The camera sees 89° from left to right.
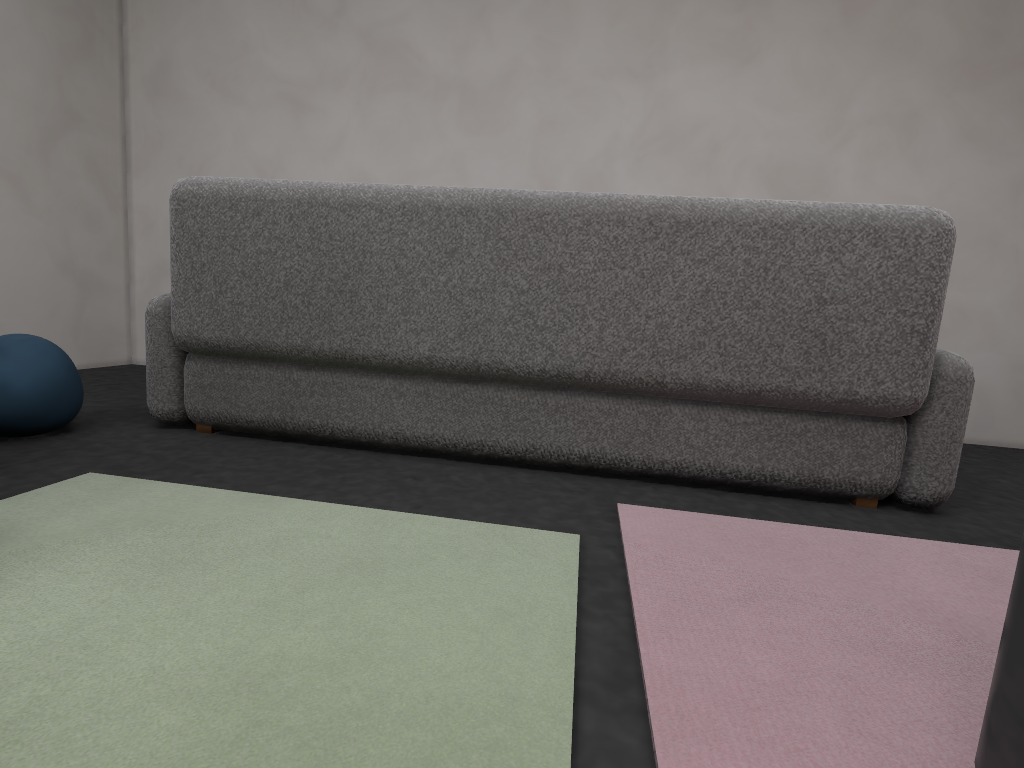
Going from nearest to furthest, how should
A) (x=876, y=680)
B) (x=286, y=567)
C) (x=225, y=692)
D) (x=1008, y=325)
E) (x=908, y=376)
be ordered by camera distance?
(x=225, y=692), (x=876, y=680), (x=286, y=567), (x=908, y=376), (x=1008, y=325)

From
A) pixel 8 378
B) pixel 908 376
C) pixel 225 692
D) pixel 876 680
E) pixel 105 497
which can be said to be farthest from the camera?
pixel 8 378

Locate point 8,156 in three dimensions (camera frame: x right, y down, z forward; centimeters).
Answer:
(-250.9, -113.4, 261.4)

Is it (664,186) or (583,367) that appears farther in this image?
(664,186)

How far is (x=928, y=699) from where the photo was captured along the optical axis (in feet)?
2.460

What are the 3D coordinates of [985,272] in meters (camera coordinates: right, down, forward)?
(2.407, -0.567, 2.667)

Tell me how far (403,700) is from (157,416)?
170.5 cm

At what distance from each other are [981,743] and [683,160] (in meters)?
2.822

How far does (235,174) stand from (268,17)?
0.900 meters

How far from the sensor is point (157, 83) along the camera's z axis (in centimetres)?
317.0

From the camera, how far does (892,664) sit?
824 millimetres

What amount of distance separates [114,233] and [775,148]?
3862mm

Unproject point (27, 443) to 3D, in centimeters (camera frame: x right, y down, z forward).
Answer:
(-151.9, 18.6, 164.4)

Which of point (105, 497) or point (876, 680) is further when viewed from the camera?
point (105, 497)

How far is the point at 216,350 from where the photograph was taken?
1799 millimetres

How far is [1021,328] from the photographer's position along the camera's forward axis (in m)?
2.675

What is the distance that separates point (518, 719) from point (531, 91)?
2998 millimetres

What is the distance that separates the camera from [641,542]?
1.211 metres

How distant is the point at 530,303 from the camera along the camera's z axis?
5.260ft

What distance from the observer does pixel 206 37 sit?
3.092 meters

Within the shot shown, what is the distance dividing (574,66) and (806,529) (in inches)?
101.65

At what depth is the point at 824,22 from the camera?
2.631 meters

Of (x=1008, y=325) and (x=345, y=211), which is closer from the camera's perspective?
(x=345, y=211)
